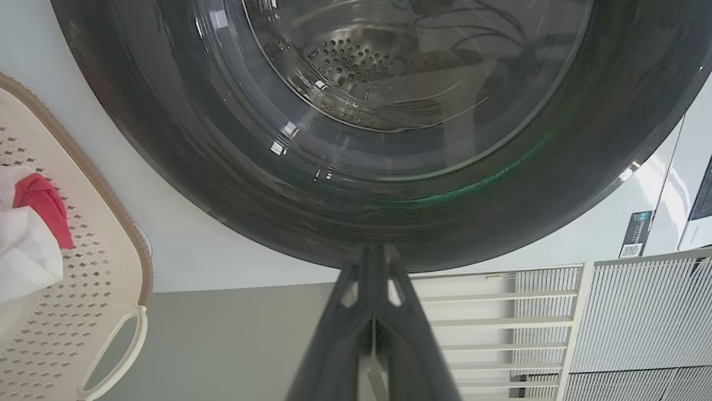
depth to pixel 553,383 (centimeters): 178.3
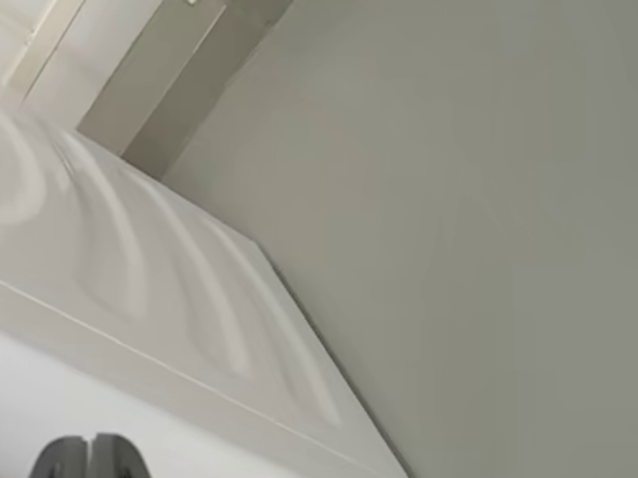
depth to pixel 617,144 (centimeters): 68.2
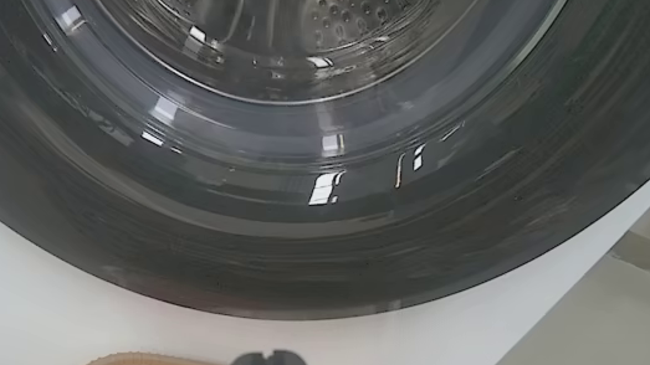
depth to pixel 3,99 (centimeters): 35.1
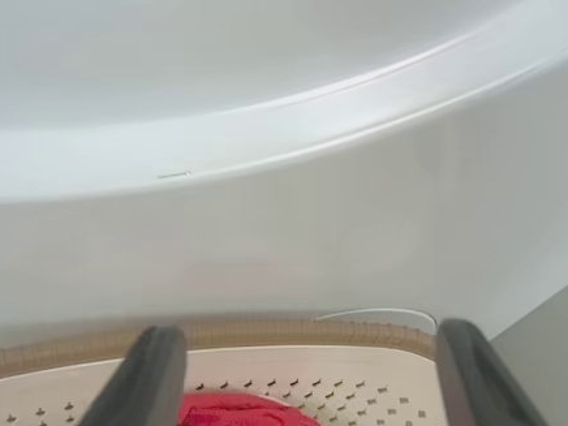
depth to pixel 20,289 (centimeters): 27.1
